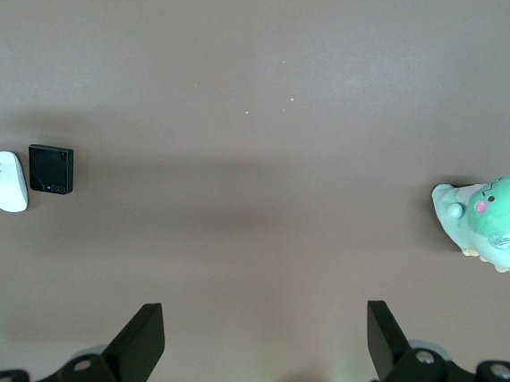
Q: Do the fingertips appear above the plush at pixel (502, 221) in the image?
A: no
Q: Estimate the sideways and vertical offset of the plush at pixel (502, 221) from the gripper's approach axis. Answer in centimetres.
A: right 29.3 centimetres and down 2.5 centimetres
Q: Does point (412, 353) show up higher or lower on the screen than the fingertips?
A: lower
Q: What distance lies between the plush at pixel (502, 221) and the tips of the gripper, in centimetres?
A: around 40.7 centimetres
